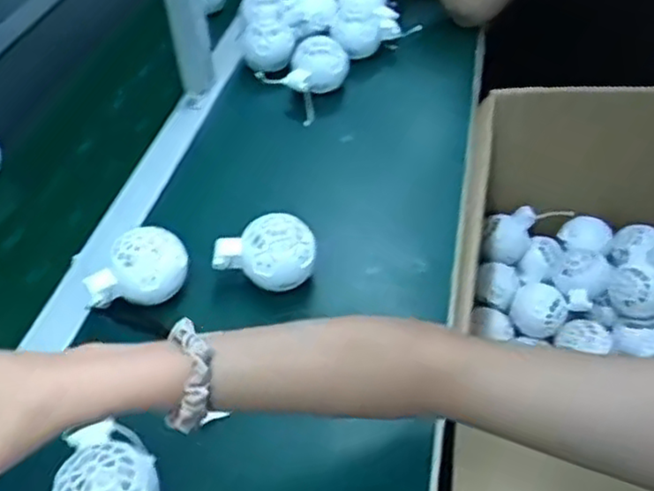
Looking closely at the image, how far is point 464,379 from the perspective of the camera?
15.53 inches

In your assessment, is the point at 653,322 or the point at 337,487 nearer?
the point at 337,487

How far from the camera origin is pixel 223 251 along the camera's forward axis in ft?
1.934

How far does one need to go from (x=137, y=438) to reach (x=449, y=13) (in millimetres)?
662

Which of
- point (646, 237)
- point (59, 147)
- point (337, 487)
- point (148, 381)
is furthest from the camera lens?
point (646, 237)

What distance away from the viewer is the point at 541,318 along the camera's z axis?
0.819 metres

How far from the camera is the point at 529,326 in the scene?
824 millimetres

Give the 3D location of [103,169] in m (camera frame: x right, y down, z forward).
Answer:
(-0.222, -0.076, 0.694)

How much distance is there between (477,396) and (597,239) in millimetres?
501

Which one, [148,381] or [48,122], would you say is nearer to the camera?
[148,381]

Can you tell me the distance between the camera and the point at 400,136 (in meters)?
0.754

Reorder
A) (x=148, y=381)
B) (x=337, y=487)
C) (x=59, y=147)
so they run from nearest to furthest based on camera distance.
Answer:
(x=148, y=381), (x=337, y=487), (x=59, y=147)

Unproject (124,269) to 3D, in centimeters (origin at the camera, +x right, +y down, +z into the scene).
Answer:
(-16.3, 1.9, 56.1)

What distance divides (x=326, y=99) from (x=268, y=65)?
0.090 meters

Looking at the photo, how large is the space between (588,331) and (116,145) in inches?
21.83

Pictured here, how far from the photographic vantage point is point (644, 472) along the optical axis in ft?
1.103

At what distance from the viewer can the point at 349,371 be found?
0.399m

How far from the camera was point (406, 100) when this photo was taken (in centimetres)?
76.1

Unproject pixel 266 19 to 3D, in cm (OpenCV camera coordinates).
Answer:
(-7.3, -27.3, 84.9)

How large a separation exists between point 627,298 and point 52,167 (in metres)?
0.636

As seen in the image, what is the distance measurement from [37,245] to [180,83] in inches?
9.97

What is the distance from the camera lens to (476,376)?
0.392 m

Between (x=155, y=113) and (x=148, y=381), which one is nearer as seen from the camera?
(x=148, y=381)
